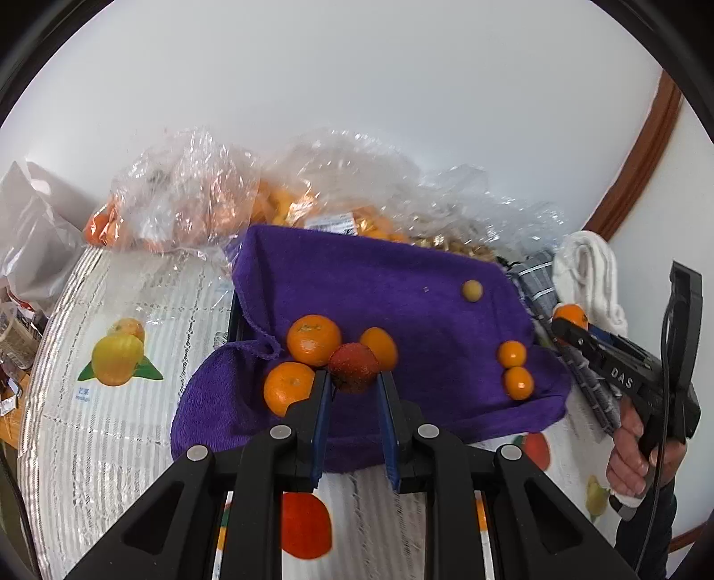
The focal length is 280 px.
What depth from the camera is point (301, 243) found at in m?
0.270

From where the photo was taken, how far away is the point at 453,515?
0.044 m

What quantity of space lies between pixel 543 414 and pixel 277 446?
10.69 inches

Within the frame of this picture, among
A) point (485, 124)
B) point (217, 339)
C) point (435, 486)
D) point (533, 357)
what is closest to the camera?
point (435, 486)

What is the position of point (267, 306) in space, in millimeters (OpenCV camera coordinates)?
(-74, -2, 230)

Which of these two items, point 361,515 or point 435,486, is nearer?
point 435,486

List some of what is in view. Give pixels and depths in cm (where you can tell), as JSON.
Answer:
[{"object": "tablecloth", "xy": [116, 357]}, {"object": "small dark red fruit", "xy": [354, 366], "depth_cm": 12.3}, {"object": "tan longan", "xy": [472, 290], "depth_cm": 31.8}, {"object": "purple towel", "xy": [393, 290], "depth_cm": 29.9}]

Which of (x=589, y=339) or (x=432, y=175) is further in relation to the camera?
(x=432, y=175)

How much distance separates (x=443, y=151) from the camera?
33.9 cm

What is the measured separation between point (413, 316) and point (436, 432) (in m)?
0.215

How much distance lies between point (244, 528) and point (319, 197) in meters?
0.297

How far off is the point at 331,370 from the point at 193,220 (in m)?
0.217

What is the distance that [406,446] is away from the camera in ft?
0.230

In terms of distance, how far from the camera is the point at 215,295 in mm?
233

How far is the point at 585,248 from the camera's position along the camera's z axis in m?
0.334

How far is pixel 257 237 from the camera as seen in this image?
0.826 ft

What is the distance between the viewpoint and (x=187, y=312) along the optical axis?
0.697ft

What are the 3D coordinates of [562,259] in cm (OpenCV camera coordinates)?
(37.4, -8.9, 38.2)
